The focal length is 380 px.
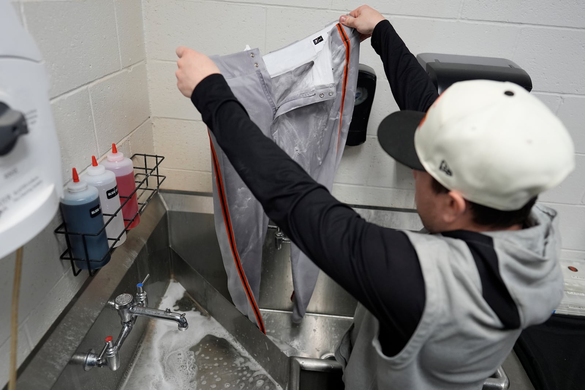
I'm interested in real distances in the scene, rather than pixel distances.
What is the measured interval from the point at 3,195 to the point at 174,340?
0.79m

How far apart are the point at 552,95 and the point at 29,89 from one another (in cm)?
145

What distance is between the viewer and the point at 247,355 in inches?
42.2

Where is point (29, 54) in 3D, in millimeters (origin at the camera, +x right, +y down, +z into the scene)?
(-340, -182, 486)

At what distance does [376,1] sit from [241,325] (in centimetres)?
105

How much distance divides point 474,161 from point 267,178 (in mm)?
312

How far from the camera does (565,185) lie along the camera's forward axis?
138 cm

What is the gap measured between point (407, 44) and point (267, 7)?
1.52 feet

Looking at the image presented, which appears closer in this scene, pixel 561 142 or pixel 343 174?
pixel 561 142

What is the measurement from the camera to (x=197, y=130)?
4.45ft

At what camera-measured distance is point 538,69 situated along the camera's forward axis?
4.03ft

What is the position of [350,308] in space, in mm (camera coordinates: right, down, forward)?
(233, 456, 1514)

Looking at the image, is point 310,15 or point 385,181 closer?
point 310,15

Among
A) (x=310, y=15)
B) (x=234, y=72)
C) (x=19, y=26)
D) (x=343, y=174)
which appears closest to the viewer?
(x=19, y=26)

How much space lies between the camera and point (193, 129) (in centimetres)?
136

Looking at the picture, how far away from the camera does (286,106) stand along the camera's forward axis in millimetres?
994

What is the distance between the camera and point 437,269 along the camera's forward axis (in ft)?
1.82

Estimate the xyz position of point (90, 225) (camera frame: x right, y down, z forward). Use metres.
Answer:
(-0.44, 0.07, 0.82)

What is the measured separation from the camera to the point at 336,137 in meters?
1.13

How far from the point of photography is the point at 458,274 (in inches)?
21.7

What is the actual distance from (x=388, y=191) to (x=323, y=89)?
0.57m

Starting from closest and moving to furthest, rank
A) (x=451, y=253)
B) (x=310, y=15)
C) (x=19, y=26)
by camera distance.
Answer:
(x=19, y=26)
(x=451, y=253)
(x=310, y=15)

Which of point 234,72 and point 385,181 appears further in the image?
point 385,181
